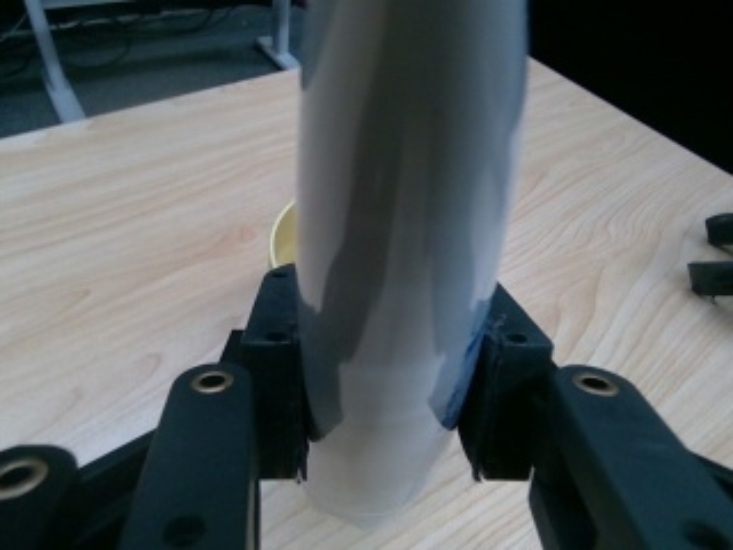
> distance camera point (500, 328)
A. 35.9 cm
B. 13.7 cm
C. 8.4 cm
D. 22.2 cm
C.
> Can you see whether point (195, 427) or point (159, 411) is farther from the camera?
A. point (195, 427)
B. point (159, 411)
B.
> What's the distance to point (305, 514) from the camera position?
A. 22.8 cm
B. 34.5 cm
A.
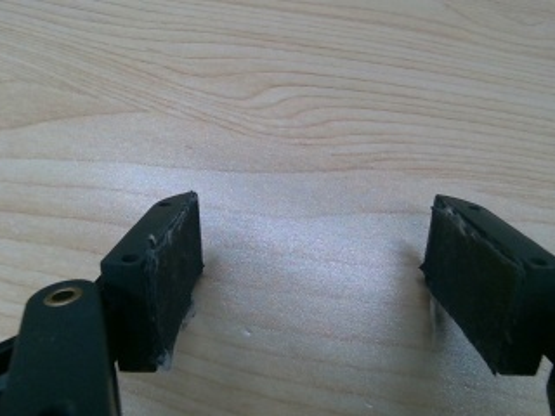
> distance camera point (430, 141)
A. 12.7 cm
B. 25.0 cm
A.
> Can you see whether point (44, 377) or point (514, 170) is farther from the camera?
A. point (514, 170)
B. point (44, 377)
A.
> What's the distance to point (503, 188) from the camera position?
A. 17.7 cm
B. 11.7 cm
B.
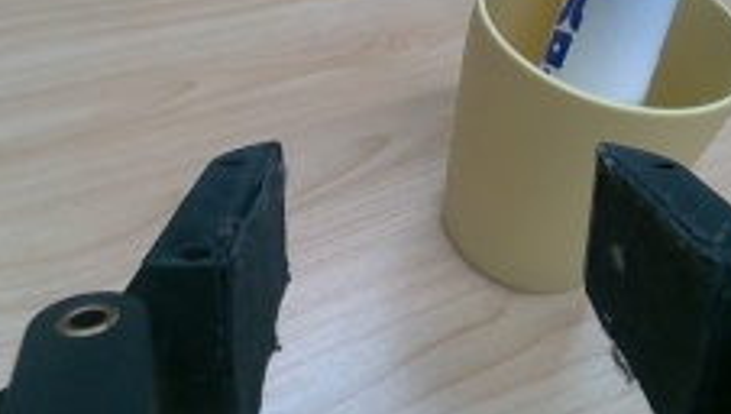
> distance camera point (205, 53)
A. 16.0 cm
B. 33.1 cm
B.
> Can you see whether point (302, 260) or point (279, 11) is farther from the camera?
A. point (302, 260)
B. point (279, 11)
B.
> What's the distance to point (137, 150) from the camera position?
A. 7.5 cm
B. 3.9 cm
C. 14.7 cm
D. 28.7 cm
D.
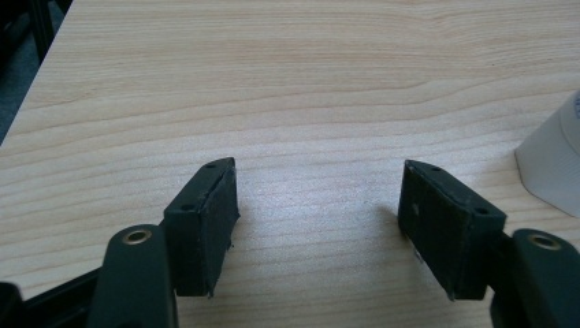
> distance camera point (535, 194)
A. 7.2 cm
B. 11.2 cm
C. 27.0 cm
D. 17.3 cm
B.
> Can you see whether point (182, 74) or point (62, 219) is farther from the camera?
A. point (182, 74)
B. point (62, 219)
A.
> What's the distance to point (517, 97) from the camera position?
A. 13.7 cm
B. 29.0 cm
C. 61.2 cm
A.
